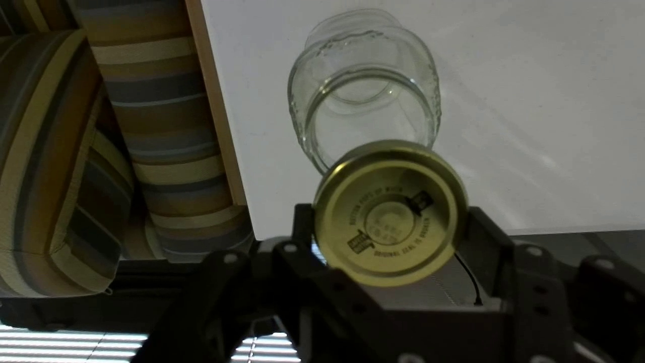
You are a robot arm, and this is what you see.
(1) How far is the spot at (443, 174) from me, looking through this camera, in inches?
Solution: 5.9 inches.
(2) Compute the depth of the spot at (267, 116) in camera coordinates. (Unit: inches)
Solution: 13.6 inches.
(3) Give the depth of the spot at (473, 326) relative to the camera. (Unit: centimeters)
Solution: 9.1 centimeters.
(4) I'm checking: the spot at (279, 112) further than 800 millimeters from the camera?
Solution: No.
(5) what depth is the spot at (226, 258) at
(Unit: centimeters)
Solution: 11.1 centimeters.
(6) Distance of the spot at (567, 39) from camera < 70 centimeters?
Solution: Yes.
